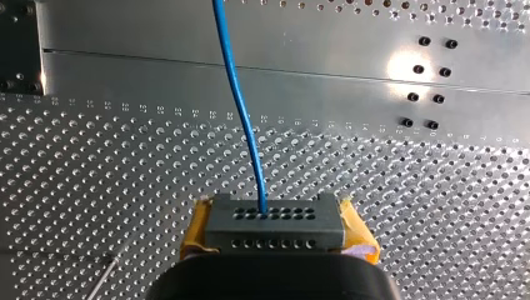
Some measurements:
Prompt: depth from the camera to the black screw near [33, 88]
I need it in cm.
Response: 42.1cm.

